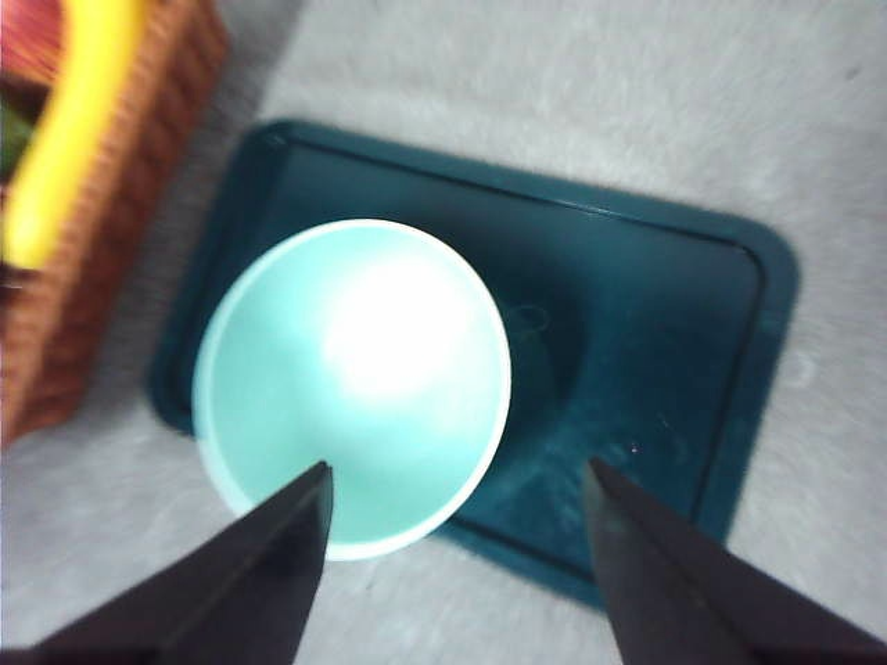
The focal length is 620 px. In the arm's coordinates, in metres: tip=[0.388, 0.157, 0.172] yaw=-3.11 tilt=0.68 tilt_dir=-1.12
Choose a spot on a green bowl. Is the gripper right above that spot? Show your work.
Green bowl: pixel (354, 388)
Spot straight below the gripper: (562, 484)
Error right in the image ≈ -0.091 m
Error up in the image ≈ 0.041 m
Image right, in the arm's axes = (cos(yaw), sin(yaw)) = (cos(-3.11), sin(-3.11)) = (-1.000, -0.032)
Image up, in the arm's axes = (-sin(yaw), cos(yaw)) = (0.032, -1.000)
Move = error right × image right + error up × image up = -0.091 × (-1.000, -0.032) + 0.041 × (0.032, -1.000) = (0.092, -0.038) m
New position = tip + move = (0.388, 0.157) + (0.092, -0.038) = (0.480, 0.119) m
Distance to move = √(0.092² + (-0.038)²) = 0.100 m
Lined up (within 0.02 m)? 0.100 ≥ 0.02, so no
